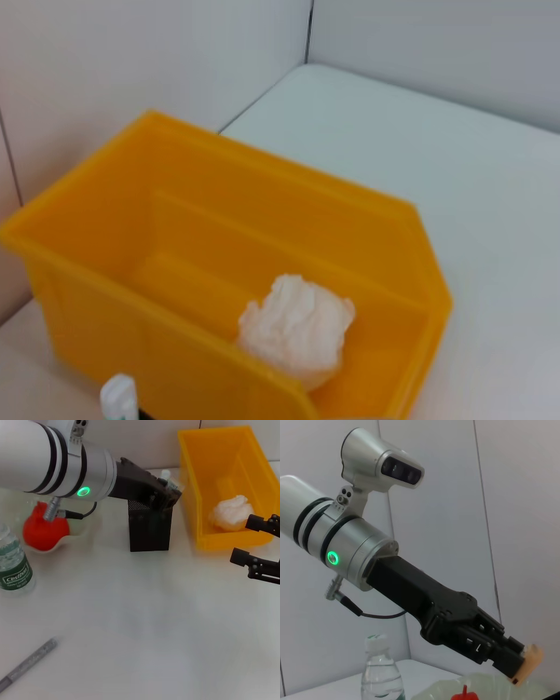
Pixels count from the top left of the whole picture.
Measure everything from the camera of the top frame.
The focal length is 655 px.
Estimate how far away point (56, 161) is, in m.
0.44
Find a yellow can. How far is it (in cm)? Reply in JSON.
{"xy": [193, 235], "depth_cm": 45.5}
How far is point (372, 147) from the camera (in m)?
0.59
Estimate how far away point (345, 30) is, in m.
0.67
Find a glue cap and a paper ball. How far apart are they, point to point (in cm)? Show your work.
Glue cap: pixel (119, 398), depth ≈ 26.3 cm
Paper ball: pixel (297, 330), depth ≈ 36.9 cm
Offset in the image plane ≈ 8.5 cm
Depth offset = 36.9 − 26.3 = 10.6 cm
Total distance = √(offset in the image plane² + depth offset²) = √(8.5² + 10.6²) = 13.6 cm
